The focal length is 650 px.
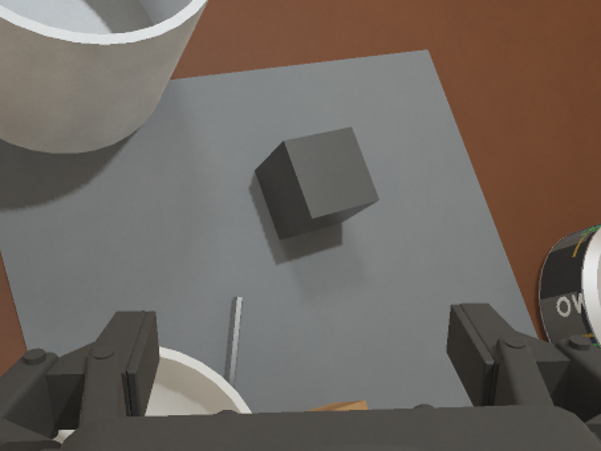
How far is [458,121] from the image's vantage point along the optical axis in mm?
331

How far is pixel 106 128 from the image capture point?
231mm

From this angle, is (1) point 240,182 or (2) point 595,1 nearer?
(1) point 240,182

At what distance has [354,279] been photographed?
0.914ft

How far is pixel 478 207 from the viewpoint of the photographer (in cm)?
31.9

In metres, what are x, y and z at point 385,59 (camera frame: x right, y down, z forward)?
(0.042, -0.082, 0.321)

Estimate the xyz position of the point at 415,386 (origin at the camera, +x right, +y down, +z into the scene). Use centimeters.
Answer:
(5.0, 6.9, 27.6)

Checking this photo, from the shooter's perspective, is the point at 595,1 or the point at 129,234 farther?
the point at 595,1

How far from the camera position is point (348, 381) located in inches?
10.38

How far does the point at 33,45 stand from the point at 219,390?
0.120 metres

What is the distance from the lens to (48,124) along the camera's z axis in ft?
0.711

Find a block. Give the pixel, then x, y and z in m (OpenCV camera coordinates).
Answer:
(315, 182), at (0.006, -0.016, 0.246)

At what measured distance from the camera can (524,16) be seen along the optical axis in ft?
1.230

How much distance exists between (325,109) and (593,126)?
0.174 m

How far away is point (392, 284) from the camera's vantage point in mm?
286

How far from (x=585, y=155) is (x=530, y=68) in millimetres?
58

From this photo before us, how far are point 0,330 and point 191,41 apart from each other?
0.465 feet
